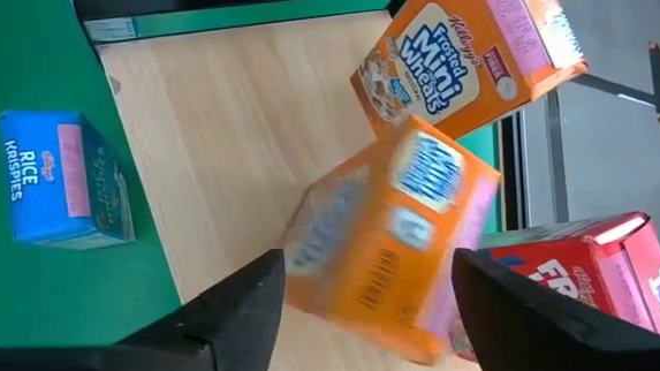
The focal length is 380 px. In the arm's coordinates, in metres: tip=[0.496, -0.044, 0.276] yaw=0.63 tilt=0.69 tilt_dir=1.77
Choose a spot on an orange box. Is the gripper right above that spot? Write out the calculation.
Orange box: pixel (394, 209)
Going straight down, the gripper lands at: (368, 272)
Offset right in the image ~ 0.009 m
Offset up in the image ~ 0.021 m
Image right, in the arm's axes = (cos(yaw), sin(yaw)) = (cos(0.63), sin(0.63)) = (0.808, 0.589)
Image up, in the arm's axes = (-sin(yaw), cos(yaw)) = (-0.589, 0.808)
Move = offset right * image right + offset up * image up = 0.009 * (0.808, 0.589) + 0.021 * (-0.589, 0.808) = (-0.005, 0.022) m
Target = tip + move = (0.496, -0.044) + (-0.005, 0.022) = (0.491, -0.022) m
Length of the move = sqrt((-0.005)**2 + 0.022**2) = 0.023 m
Lined up (within 0.02 m)? 0.023 >= 0.02, so no
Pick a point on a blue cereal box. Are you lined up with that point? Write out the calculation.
Blue cereal box: pixel (69, 201)
Going straight down, the gripper lands at: (368, 272)
Offset right in the image ~ -0.127 m
Offset up in the image ~ 0.047 m
Image right, in the arm's axes = (cos(yaw), sin(yaw)) = (cos(0.63), sin(0.63)) = (0.808, 0.589)
Image up, in the arm's axes = (-sin(yaw), cos(yaw)) = (-0.589, 0.808)
Move = offset right * image right + offset up * image up = -0.127 * (0.808, 0.589) + 0.047 * (-0.589, 0.808) = (-0.130, -0.037) m
Target = tip + move = (0.496, -0.044) + (-0.130, -0.037) = (0.366, -0.081) m
Length of the move = sqrt((-0.130)**2 + (-0.037)**2) = 0.135 m
Lined up (within 0.02 m)? 0.135 >= 0.02, so no
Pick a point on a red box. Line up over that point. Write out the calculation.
Red box: pixel (593, 258)
Going straight down, the gripper lands at: (368, 272)
Offset right in the image ~ 0.096 m
Offset up in the image ~ 0.008 m
Image right, in the arm's axes = (cos(yaw), sin(yaw)) = (cos(0.63), sin(0.63)) = (0.808, 0.589)
Image up, in the arm's axes = (-sin(yaw), cos(yaw)) = (-0.589, 0.808)
Move = offset right * image right + offset up * image up = 0.096 * (0.808, 0.589) + 0.008 * (-0.589, 0.808) = (0.073, 0.063) m
Target = tip + move = (0.496, -0.044) + (0.073, 0.063) = (0.569, 0.019) m
Length of the move = sqrt(0.073**2 + 0.063**2) = 0.096 m
Lined up already (within 0.02 m)? 0.096 >= 0.02, so no
